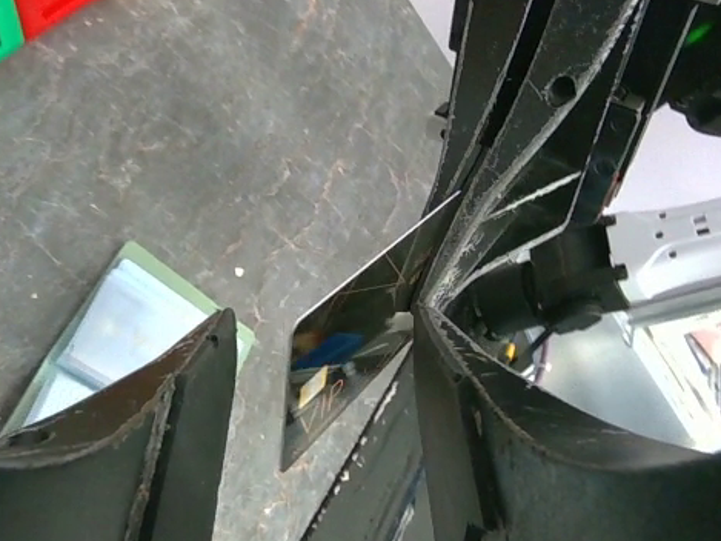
Give me the depth of the point at (615, 171).
Options: 0.42 metres | 0.15 metres | 0.30 metres | 0.21 metres
0.21 metres
Give me the depth of the point at (275, 354).
Options: 0.20 metres | 0.41 metres | 0.88 metres
0.41 metres
Give me the depth of the point at (529, 28).
Options: 0.32 metres | 0.56 metres | 0.10 metres | 0.18 metres
0.18 metres
Give me the depth of the point at (514, 106).
Options: 0.18 metres | 0.09 metres
0.18 metres
Give me the depth of the point at (400, 6).
Options: 0.34 metres | 0.70 metres | 1.45 metres
0.70 metres
